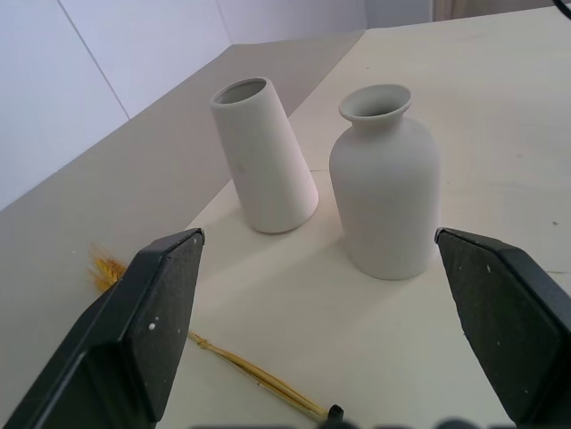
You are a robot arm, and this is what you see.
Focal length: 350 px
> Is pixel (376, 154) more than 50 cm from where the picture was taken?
no
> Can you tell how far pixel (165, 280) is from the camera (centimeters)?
7.3 cm
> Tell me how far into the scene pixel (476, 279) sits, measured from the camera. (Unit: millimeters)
82 mm
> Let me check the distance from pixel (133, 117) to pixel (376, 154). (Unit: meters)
0.714 m
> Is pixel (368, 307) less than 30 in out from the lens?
yes
